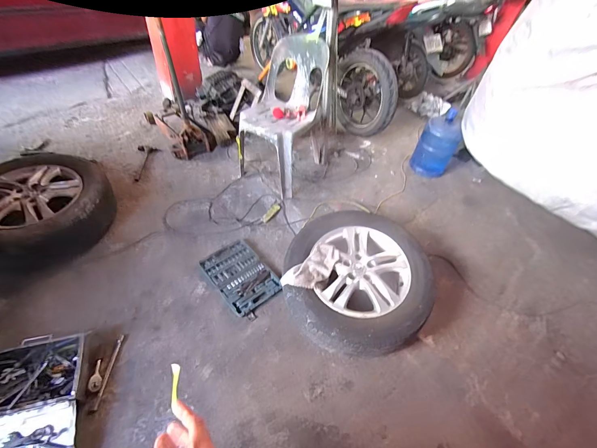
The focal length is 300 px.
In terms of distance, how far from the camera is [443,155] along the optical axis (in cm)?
212.4

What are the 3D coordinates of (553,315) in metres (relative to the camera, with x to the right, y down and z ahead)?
(1.328, 0.476, 1.557)

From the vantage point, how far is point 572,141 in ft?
4.709

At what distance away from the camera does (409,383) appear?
1312 mm

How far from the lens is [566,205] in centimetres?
156.3

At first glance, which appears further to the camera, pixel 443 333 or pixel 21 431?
pixel 443 333

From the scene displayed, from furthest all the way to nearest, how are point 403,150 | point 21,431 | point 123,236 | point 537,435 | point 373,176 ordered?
point 403,150, point 373,176, point 123,236, point 537,435, point 21,431

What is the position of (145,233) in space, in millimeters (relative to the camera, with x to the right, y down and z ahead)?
(-877, 52, 1720)

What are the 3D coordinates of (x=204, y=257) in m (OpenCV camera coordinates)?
(-0.504, 0.181, 1.606)

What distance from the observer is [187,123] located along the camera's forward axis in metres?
2.079

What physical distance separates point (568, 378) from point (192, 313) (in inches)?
68.73

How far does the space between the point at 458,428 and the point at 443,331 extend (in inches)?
15.24

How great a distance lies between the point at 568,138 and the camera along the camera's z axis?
1444 millimetres

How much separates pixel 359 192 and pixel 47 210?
175.4cm

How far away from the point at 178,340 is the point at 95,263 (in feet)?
2.006

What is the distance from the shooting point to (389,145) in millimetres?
2506

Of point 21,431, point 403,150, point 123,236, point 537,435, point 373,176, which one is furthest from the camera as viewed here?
point 403,150

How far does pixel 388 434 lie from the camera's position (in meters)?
1.186

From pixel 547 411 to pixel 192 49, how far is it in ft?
10.091

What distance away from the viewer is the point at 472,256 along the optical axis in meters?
1.772

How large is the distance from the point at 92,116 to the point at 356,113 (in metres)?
2.068

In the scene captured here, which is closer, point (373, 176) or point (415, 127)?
point (373, 176)

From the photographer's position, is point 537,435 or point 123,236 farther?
point 123,236
